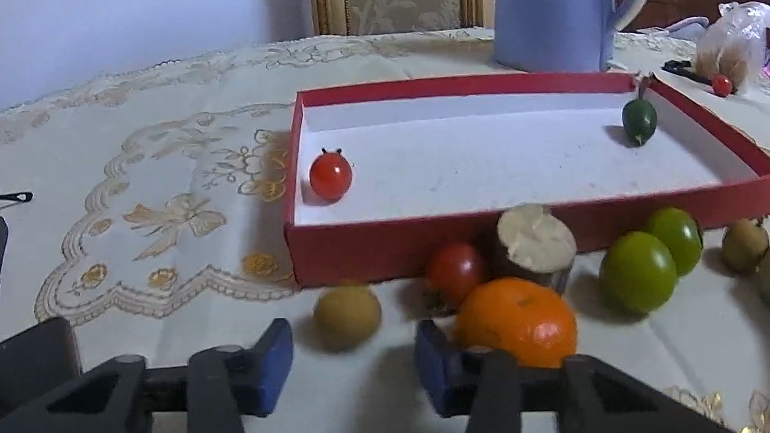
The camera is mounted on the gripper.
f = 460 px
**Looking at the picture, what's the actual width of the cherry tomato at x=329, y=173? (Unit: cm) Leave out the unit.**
2.4

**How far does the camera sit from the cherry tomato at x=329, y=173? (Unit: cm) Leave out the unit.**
25.6

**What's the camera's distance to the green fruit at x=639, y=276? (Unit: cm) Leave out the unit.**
15.9

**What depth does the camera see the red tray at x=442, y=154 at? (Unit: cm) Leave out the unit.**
30.5

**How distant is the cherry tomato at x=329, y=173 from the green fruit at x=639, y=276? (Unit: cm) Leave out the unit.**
16.9

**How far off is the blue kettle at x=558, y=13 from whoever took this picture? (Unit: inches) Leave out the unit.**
17.0

